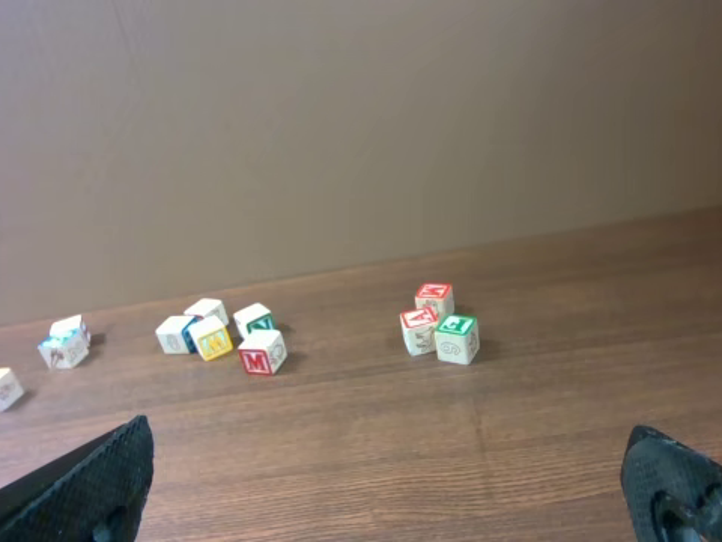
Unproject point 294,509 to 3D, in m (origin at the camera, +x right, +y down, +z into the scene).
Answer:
(-0.043, 0.154, 0.316)

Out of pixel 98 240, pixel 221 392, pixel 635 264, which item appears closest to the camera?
pixel 221 392

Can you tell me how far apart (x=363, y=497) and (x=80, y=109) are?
1.712 ft

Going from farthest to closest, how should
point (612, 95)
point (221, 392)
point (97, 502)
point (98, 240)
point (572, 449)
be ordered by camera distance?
point (98, 240) → point (612, 95) → point (221, 392) → point (572, 449) → point (97, 502)

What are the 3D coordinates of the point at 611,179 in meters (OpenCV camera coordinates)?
(0.320, -0.116, 0.604)

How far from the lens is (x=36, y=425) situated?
457mm

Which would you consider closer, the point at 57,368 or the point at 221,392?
the point at 221,392

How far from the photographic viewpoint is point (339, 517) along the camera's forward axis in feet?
0.996

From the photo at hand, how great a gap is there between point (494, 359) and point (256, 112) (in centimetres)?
38.1

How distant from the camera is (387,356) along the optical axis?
0.450m

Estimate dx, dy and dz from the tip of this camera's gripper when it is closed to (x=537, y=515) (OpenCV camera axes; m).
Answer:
(0.098, 0.108, 0.182)

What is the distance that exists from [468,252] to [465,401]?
286 mm

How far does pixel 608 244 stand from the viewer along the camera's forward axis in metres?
0.572

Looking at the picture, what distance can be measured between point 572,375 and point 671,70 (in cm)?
41.2

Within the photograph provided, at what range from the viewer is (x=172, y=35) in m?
0.533

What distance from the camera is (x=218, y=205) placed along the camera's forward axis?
61.5cm

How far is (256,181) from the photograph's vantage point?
1.978ft

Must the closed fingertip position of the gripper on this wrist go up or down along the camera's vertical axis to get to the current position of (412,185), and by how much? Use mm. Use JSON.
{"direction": "up", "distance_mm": 141}

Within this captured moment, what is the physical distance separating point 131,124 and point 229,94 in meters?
0.120

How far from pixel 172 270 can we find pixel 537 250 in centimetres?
47.0

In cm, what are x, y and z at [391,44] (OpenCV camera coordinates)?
(3.5, -25.1, 53.7)

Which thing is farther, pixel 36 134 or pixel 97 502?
pixel 36 134

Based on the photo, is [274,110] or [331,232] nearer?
[274,110]

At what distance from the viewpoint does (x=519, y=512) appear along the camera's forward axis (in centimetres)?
28.2

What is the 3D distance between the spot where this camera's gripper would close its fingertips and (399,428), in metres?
0.283

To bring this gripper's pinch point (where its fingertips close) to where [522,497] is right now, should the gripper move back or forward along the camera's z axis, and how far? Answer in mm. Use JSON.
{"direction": "forward", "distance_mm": 196}

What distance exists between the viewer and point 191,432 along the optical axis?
0.405m
